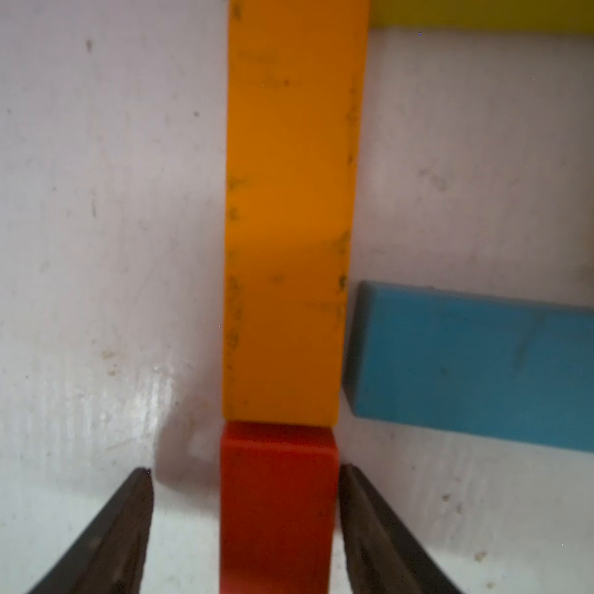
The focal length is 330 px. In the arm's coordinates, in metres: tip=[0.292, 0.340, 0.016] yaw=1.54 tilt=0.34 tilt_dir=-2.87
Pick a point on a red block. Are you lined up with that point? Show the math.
Red block: at (276, 508)
Going straight down, the gripper lands at: (257, 486)
Offset right in the image: about 0.006 m
Offset up in the image: about 0.001 m
Image right, in the arm's axes = (cos(yaw), sin(yaw)) = (cos(1.54), sin(1.54)) = (0.031, 1.000)
Image up, in the arm's axes = (-sin(yaw), cos(yaw)) = (-1.000, 0.031)
Move = offset right * image right + offset up * image up = 0.006 * (0.031, 1.000) + 0.001 * (-1.000, 0.031) = (-0.001, 0.006) m
New position = tip + move = (0.292, 0.340) + (-0.001, 0.006) = (0.291, 0.346) m
Length of the move = sqrt((-0.001)^2 + 0.006^2) = 0.006 m
Lined up (within 0.02 m)? 0.006 < 0.02, so yes
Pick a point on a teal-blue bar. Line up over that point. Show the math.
Teal-blue bar: at (536, 370)
Going straight down, the gripper lands at: (257, 486)
Offset right in the image: about 0.064 m
Offset up in the image: about 0.038 m
Image right, in the arm's axes = (cos(yaw), sin(yaw)) = (cos(1.54), sin(1.54)) = (0.031, 1.000)
Image up, in the arm's axes = (-sin(yaw), cos(yaw)) = (-1.000, 0.031)
Move = offset right * image right + offset up * image up = 0.064 * (0.031, 1.000) + 0.038 * (-1.000, 0.031) = (-0.036, 0.065) m
New position = tip + move = (0.292, 0.340) + (-0.036, 0.065) = (0.256, 0.405) m
Length of the move = sqrt((-0.036)^2 + 0.065^2) = 0.074 m
Lined up before moving (within 0.02 m)? 0.074 >= 0.02, so no
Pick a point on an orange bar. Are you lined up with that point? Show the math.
Orange bar: at (286, 206)
Going straight down, the gripper lands at: (257, 486)
Offset right in the image: about 0.007 m
Offset up in the image: about 0.071 m
Image right, in the arm's axes = (cos(yaw), sin(yaw)) = (cos(1.54), sin(1.54)) = (0.031, 1.000)
Image up, in the arm's axes = (-sin(yaw), cos(yaw)) = (-1.000, 0.031)
Move = offset right * image right + offset up * image up = 0.007 * (0.031, 1.000) + 0.071 * (-1.000, 0.031) = (-0.071, 0.009) m
New position = tip + move = (0.292, 0.340) + (-0.071, 0.009) = (0.221, 0.349) m
Length of the move = sqrt((-0.071)^2 + 0.009^2) = 0.072 m
Lined up (within 0.02 m)? 0.072 >= 0.02, so no
